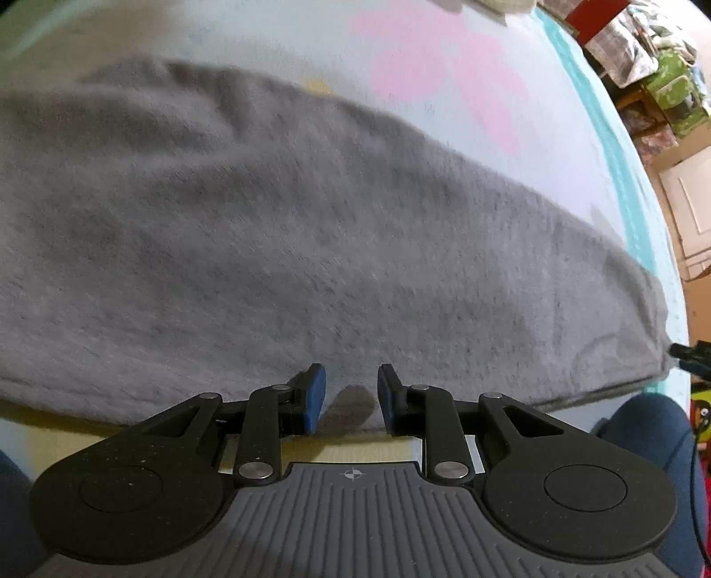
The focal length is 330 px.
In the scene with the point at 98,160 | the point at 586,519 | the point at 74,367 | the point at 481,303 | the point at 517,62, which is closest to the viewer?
the point at 586,519

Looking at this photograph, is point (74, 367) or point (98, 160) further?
point (98, 160)

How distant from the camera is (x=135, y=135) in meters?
0.14

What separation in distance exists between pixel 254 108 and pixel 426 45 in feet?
0.78

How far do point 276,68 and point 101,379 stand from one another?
0.754ft

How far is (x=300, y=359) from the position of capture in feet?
0.51

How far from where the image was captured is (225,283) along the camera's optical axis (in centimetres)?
14.7

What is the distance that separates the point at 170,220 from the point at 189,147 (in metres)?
0.04

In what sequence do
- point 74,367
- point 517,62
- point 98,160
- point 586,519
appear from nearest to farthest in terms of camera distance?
point 586,519 → point 74,367 → point 98,160 → point 517,62

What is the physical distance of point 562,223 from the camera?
25.0cm

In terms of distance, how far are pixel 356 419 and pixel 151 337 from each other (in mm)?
105

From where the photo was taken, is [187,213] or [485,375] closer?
[187,213]

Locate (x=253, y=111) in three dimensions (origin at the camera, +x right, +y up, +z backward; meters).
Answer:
(-0.057, 0.110, -0.164)

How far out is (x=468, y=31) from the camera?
32.5 cm

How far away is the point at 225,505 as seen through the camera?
1.97 inches

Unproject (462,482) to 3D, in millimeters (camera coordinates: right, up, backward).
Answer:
(22, -37, -57)

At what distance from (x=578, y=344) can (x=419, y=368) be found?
161mm

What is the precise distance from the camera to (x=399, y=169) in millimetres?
196

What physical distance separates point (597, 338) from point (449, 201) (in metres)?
0.19

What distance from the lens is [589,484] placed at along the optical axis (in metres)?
0.05

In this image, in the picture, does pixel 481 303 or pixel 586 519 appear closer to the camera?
pixel 586 519

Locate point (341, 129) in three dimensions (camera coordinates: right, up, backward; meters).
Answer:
(-0.006, 0.105, -0.184)

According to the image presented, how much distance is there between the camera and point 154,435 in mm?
70
